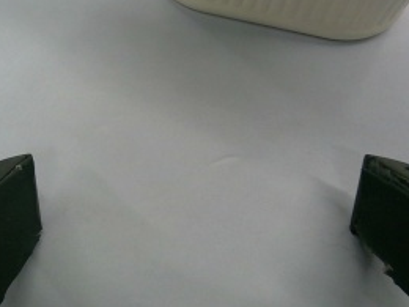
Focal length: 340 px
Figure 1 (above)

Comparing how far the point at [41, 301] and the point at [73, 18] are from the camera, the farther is the point at [73, 18].
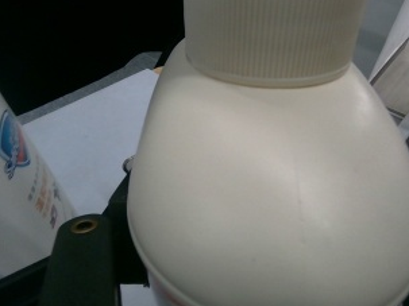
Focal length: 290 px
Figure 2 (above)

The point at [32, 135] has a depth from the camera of 17.4 inches.
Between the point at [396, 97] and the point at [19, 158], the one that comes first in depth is the point at [19, 158].
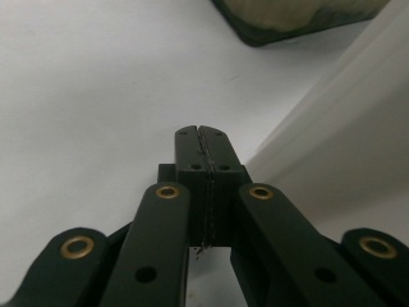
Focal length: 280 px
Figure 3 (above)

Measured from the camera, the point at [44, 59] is 4.8 inches away.
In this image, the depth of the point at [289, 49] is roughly 6.5 inches.
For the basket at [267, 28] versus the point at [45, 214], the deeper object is the basket at [267, 28].
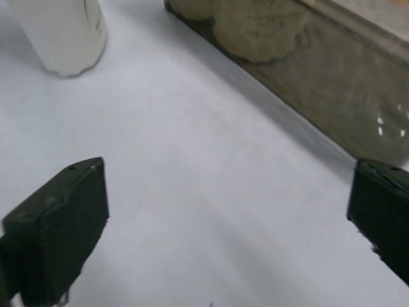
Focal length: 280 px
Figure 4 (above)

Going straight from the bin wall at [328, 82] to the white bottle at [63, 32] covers 7.4 inches.
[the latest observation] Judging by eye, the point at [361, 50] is 5.7 inches from the camera.
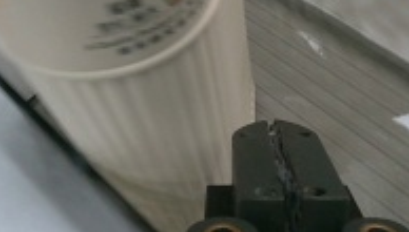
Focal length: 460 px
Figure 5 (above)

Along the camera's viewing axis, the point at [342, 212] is 3.0 inches out.
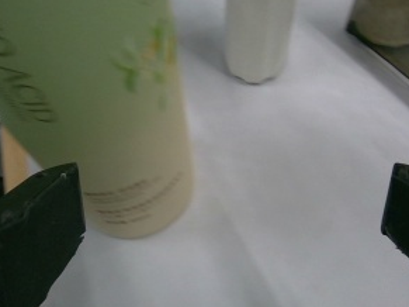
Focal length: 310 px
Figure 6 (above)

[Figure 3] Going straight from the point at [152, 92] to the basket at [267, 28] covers 3.0 inches.
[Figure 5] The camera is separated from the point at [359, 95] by 8.5 inches.
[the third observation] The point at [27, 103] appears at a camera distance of 4.4 inches.
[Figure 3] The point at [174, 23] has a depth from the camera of 6.1 inches.
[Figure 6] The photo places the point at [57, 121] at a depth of 4.2 inches.
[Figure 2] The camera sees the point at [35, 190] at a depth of 8.8 inches.
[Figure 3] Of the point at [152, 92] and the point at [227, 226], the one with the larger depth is the point at [152, 92].
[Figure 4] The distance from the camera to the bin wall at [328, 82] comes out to 6.8 inches.
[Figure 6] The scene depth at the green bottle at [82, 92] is 3.9 inches.
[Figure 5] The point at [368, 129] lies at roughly 8.1 inches from the camera.
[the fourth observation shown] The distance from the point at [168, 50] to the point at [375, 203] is 8.6 inches.
